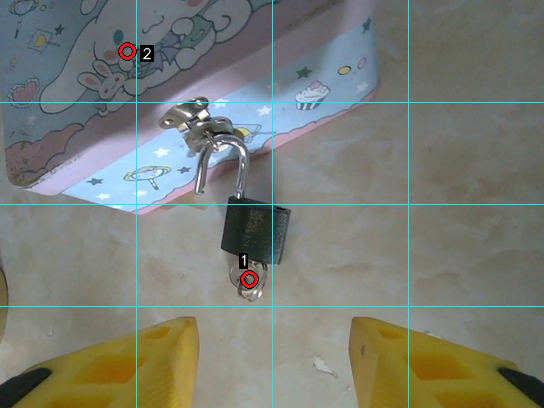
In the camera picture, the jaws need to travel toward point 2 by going up.
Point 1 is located 8.6 cm from the end effector's fingertips.
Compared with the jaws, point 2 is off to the left.
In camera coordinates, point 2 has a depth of 14.0 cm.
